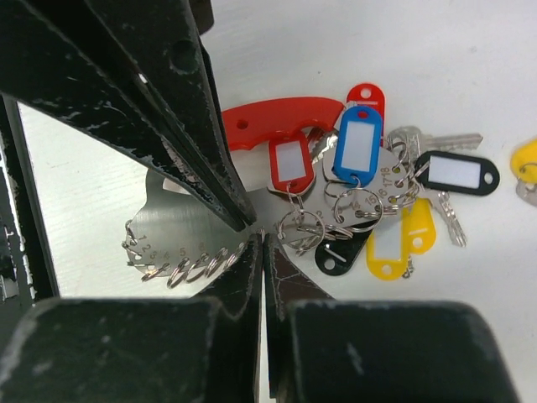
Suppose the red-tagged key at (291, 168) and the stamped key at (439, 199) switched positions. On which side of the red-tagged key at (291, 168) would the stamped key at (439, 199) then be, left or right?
left

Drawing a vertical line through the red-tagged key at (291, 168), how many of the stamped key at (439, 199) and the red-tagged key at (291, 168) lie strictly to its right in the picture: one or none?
one

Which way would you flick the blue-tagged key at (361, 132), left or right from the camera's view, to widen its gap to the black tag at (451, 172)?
left

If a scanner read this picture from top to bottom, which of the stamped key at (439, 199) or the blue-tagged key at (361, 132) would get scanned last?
the stamped key

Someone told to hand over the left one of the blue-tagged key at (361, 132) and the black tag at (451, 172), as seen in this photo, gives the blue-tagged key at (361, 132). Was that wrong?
no

